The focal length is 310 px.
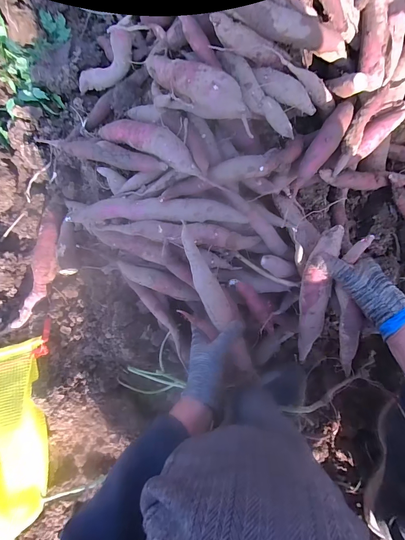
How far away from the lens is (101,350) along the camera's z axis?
54.3 centimetres

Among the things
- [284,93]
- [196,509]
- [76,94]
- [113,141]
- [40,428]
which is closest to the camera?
[196,509]

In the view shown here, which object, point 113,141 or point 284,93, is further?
point 113,141

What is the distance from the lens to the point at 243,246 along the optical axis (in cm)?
46.8

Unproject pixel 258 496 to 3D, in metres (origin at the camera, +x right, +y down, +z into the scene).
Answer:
(0.029, 0.117, 0.163)

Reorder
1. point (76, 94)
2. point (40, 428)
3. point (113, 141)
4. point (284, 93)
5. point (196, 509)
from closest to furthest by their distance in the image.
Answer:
point (196, 509), point (284, 93), point (113, 141), point (40, 428), point (76, 94)

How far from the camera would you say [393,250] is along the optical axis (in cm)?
52.8

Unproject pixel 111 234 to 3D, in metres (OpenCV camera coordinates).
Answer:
(-0.138, -0.053, 0.476)

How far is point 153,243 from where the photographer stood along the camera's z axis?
46.4cm

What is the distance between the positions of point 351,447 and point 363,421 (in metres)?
0.052

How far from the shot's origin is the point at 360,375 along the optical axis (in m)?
0.554

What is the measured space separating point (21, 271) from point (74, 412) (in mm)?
323

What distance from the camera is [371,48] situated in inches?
15.32

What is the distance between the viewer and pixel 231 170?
0.419 m

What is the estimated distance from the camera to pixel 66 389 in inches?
20.75

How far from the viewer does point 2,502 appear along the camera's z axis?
0.519m

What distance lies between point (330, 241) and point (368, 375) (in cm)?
28.8

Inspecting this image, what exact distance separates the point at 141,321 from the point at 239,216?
0.241 m

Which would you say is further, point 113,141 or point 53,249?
point 53,249

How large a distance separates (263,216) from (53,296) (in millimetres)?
413

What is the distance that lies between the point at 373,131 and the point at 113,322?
1.546 ft

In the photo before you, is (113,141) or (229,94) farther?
(113,141)

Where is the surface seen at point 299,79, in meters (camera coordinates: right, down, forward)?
(0.122, -0.241, 0.397)
